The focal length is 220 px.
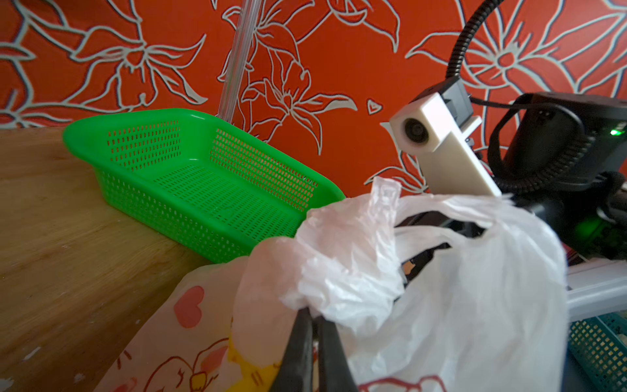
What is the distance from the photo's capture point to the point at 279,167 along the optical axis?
18.50 inches

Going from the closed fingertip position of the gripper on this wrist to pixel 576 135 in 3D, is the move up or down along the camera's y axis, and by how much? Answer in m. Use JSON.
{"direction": "up", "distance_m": 0.086}

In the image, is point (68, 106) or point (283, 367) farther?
point (68, 106)

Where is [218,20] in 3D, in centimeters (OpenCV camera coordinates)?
(-25.9, -41.6, 57.4)

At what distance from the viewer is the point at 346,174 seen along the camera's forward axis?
667mm

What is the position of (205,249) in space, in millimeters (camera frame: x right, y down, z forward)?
(-150, 76, 295)

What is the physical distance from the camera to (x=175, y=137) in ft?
1.396

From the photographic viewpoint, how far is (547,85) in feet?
1.470

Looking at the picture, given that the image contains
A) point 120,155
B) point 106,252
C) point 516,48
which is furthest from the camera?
point 516,48

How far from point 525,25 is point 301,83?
0.506 metres

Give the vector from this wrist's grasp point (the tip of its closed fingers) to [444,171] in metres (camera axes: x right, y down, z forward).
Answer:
(0.101, -0.064, 0.078)

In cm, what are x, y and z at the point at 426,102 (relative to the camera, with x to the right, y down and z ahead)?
(7.2, -5.4, 14.5)

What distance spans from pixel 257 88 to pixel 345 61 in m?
0.290

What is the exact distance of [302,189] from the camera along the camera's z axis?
0.475 metres

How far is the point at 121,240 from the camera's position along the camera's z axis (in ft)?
0.931

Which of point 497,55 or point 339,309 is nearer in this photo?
point 339,309

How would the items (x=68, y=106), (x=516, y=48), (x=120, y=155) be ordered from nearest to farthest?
(x=120, y=155)
(x=68, y=106)
(x=516, y=48)

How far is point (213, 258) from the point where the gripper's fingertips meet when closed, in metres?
0.255

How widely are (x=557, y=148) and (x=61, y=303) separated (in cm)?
44.9

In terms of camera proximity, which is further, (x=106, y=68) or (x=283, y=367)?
(x=106, y=68)

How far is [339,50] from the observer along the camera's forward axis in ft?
1.895

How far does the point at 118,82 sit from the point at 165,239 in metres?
0.370

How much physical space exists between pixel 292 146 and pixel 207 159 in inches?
11.29

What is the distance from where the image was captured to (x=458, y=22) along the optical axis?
1.554ft

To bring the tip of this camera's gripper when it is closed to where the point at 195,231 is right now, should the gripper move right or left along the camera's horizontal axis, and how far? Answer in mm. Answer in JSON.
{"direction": "left", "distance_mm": 155}

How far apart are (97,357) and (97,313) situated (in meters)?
0.041

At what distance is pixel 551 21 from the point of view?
0.420 meters
